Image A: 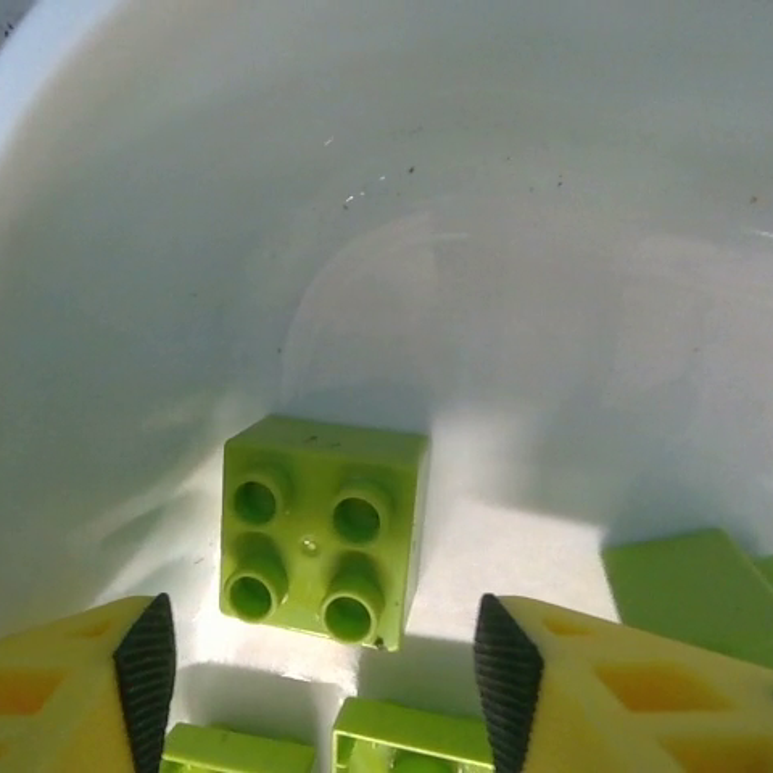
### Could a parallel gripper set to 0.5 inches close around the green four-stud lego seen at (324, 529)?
no

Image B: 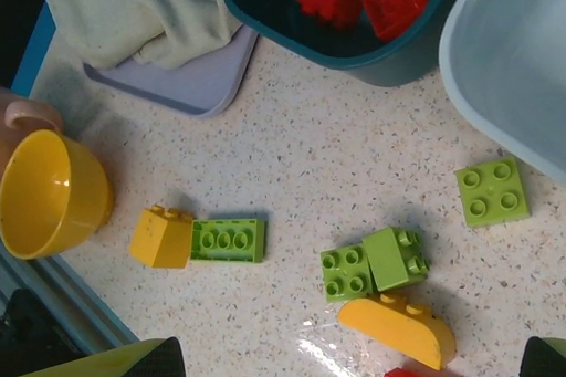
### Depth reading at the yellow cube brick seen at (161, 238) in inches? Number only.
12.7

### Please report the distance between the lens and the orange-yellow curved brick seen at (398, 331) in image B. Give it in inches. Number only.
9.0

